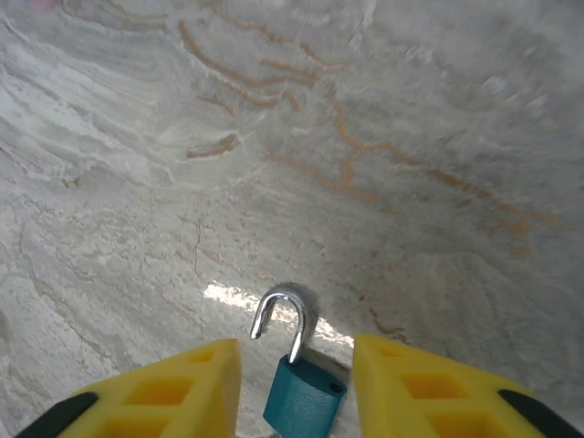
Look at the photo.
Input: How much is the distance from the padlock at [306, 402] to the point at [173, 337]? Give it in centimetres.
Output: 6.5 cm.
Input: Need depth of the padlock at [306, 402] from the camera. Give it in centimetres.
Output: 11.7 cm.
Input: i need the depth for the point at [209, 307]
Give it in centimetres.
Output: 14.2 cm.
Input: Give the depth of the point at [173, 337] relative to the camera. Give it in centimetres.
Output: 15.1 cm.
Input: If I'm looking through this camera, how far away is the point at [35, 249]? Give it in centimetres.
Output: 18.2 cm.
